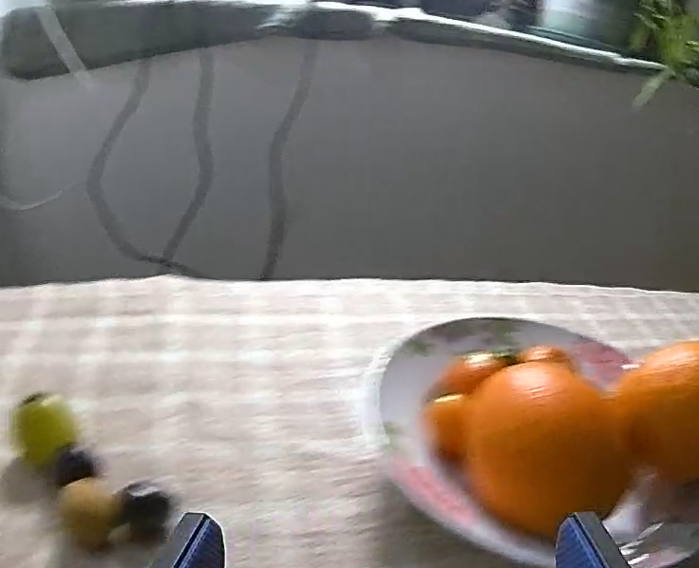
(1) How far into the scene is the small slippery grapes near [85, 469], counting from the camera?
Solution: roughly 223 mm
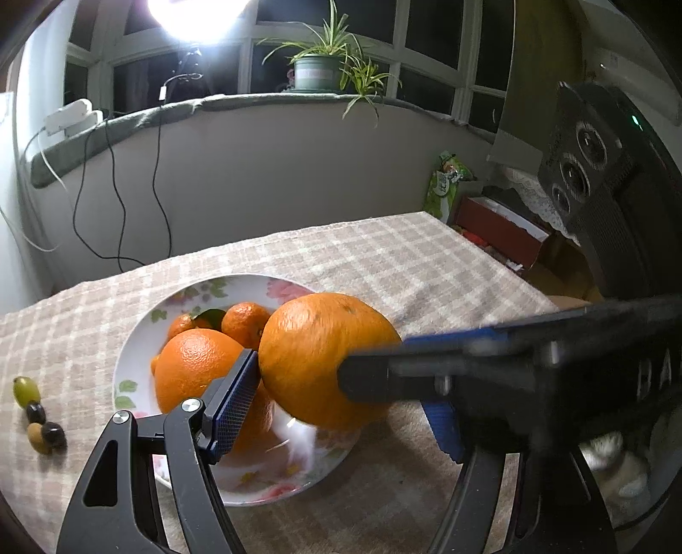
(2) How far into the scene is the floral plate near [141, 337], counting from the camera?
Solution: roughly 157 mm
